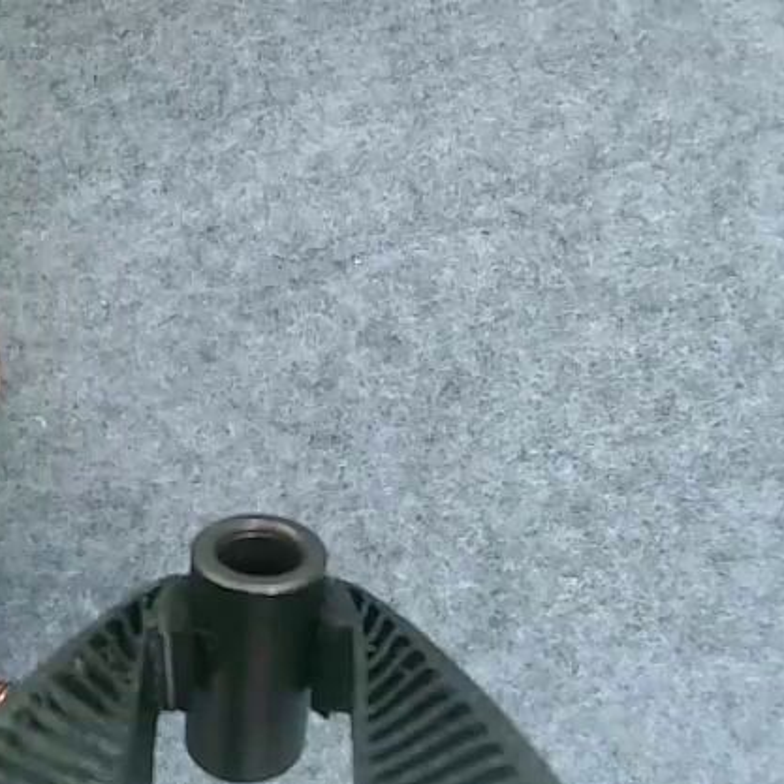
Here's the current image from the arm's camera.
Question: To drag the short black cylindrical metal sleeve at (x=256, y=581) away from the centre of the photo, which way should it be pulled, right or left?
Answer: left

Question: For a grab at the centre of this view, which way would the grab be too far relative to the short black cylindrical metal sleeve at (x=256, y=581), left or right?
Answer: right

